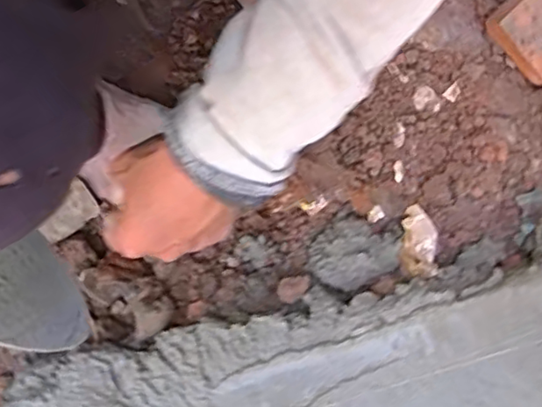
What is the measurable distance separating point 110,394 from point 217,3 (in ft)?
1.240

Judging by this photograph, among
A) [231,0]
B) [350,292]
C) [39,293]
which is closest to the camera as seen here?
[39,293]

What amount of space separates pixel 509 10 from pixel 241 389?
1.392ft

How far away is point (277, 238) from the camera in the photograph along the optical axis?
0.570 m

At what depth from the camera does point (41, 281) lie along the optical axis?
384 mm

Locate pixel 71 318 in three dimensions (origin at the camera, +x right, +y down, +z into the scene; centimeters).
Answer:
(-11.6, 6.7, 36.9)

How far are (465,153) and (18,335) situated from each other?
40.3cm

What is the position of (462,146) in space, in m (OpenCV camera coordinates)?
(0.184, -0.055, 0.566)

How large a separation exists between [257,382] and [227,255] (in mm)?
126

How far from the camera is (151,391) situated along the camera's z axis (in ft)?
1.634

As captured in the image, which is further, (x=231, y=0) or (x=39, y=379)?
(x=231, y=0)

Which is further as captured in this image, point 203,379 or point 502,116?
point 502,116

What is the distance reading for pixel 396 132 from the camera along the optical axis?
57.6 centimetres

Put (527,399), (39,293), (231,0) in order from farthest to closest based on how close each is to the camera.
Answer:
(231,0) → (527,399) → (39,293)

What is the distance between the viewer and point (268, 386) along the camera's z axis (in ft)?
1.610

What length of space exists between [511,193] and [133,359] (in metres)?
0.368

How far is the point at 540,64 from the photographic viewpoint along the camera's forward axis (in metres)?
0.568

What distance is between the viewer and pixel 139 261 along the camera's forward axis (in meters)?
0.559

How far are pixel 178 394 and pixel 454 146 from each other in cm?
33.2

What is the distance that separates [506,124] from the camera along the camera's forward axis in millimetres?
581

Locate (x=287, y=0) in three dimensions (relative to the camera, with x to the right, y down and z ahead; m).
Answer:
(0.008, -0.098, 0.288)

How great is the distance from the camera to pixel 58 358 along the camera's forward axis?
50.2cm

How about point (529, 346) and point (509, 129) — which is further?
point (509, 129)
